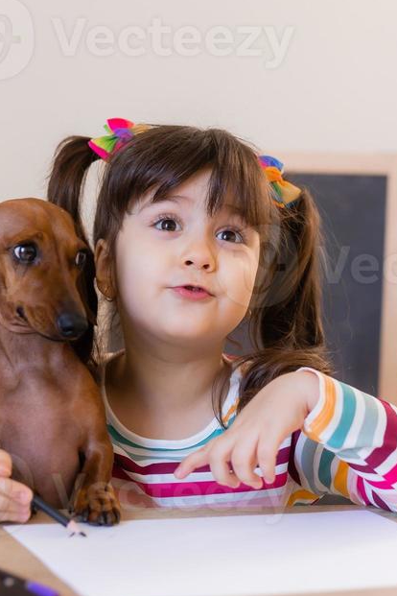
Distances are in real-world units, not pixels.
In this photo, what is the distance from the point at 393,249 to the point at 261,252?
3.12 feet

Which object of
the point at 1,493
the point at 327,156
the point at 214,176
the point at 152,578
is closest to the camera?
the point at 152,578

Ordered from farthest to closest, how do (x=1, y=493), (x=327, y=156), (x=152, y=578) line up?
(x=327, y=156), (x=1, y=493), (x=152, y=578)

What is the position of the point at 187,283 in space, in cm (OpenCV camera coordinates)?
(-1, -1, 87)

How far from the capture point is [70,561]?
580 mm

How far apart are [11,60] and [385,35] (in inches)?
32.6

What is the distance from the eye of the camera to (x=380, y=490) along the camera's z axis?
80cm

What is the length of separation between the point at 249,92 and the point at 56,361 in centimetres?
134

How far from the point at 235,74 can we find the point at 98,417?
1.36m

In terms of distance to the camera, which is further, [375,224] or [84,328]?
[375,224]

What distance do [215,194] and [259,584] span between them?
1.46ft

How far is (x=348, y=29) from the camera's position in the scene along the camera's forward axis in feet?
6.60

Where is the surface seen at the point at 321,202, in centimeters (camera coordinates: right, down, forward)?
(24, -19, 180)

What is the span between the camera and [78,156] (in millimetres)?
1001

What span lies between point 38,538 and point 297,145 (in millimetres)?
1484

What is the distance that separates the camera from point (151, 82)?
1952mm

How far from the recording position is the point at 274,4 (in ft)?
6.47

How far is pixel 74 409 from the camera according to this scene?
0.76m

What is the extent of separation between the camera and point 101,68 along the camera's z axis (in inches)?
76.1

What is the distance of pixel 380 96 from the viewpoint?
2.04 meters

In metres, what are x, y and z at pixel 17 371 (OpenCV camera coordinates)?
(-0.15, 0.06, 0.76)

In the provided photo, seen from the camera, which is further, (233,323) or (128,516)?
(233,323)

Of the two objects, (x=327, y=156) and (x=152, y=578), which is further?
(x=327, y=156)
